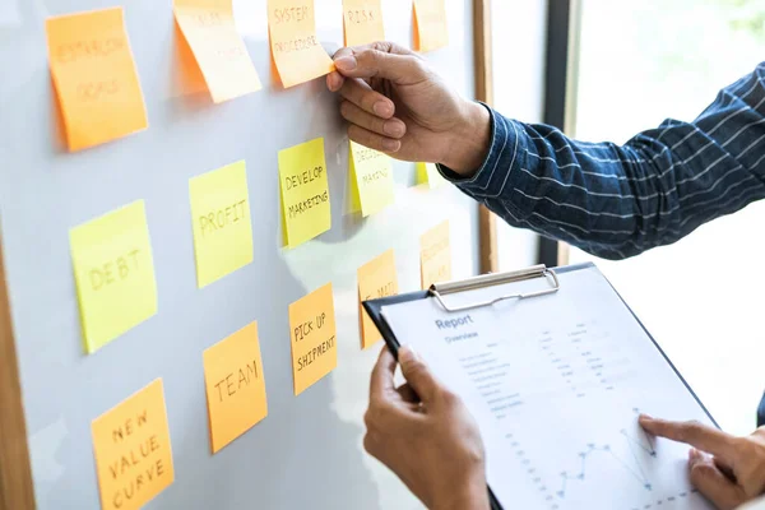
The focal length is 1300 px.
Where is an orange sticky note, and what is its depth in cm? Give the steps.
Location: (94, 77)
Endpoints: (82, 13), (107, 140)
Span in the image = sqrt((107 - 82)^2 + (140 - 13)^2) = 129 px
Physical span: about 7.3 cm
Depth = focal length * physical span / span in the image = 1300 * 7.3 / 129 = 73.6 cm
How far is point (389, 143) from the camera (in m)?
0.960
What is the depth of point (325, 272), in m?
0.964
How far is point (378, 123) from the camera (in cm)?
94.8
